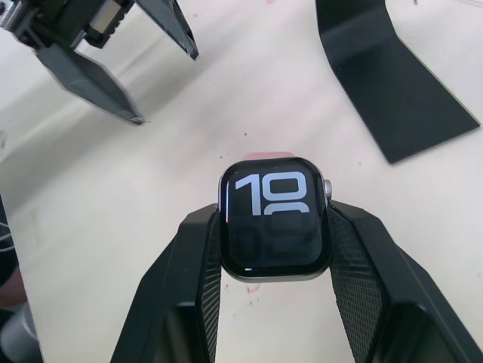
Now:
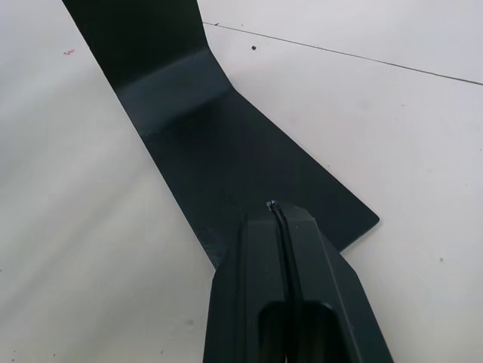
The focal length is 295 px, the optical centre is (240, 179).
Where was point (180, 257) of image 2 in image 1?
[363, 133]
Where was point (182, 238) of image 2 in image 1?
[364, 124]
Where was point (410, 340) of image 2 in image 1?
out of view
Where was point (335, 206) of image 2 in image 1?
[463, 117]
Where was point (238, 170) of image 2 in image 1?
[403, 90]
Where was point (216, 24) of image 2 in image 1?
out of view
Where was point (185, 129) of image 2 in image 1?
[368, 62]
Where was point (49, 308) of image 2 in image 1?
[292, 148]
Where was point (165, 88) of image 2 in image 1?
[358, 34]
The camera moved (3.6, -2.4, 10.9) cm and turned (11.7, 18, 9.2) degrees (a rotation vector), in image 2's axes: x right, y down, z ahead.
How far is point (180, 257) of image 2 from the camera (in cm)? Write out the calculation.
In image 1: (363, 133)
Lens distortion: small
With the camera's turn undone = (363, 133) rotated by (-11.7, -18, -9.2) degrees = (260, 185)
Shift in x = 260 − 180 = 80 px
Pixels from centre = 260 − 240 = 20 px
Depth = (focal length × move right − pixels from centre × move ahead) ÷ shift = (295 × 3.6 − 20 × 10.9) ÷ 80 = (1062 − 218) ÷ 80 = 844 ÷ 80 = 10.6 cm
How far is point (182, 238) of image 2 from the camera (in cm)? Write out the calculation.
In image 1: (364, 124)
Lens distortion: small
With the camera's turn undone = (364, 124) rotated by (-11.7, -18, -9.2) degrees = (259, 177)
Shift in x = 259 − 182 = 77 px
Pixels from centre = 259 − 240 = 19 px
Depth = (focal length × move right − pixels from centre × move ahead) ÷ shift = (295 × 3.6 − 19 × 10.9) ÷ 77 = (1062 − 207.1) ÷ 77 = 854.9 ÷ 77 = 11.1 cm
